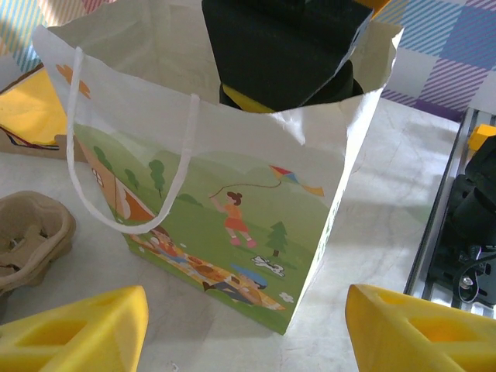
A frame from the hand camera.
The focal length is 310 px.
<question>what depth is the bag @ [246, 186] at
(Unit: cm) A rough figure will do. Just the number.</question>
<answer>16</answer>
